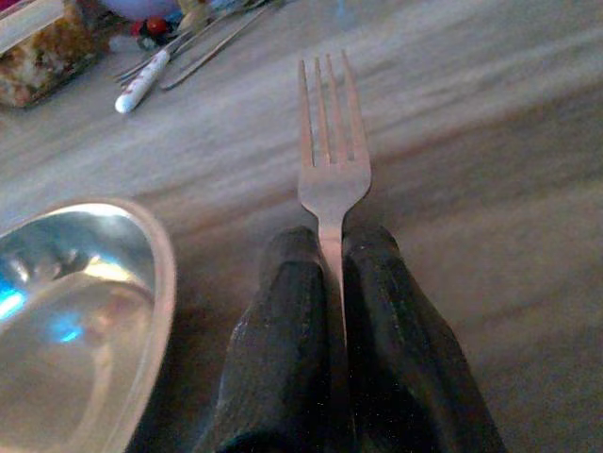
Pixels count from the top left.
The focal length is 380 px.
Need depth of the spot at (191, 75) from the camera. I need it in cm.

27.0 cm.

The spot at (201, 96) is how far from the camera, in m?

0.237 m.

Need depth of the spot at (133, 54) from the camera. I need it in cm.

37.3 cm.

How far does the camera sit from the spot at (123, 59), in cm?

36.9 cm.

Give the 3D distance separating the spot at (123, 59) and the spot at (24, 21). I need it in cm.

8.4 cm.

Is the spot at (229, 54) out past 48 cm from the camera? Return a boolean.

False

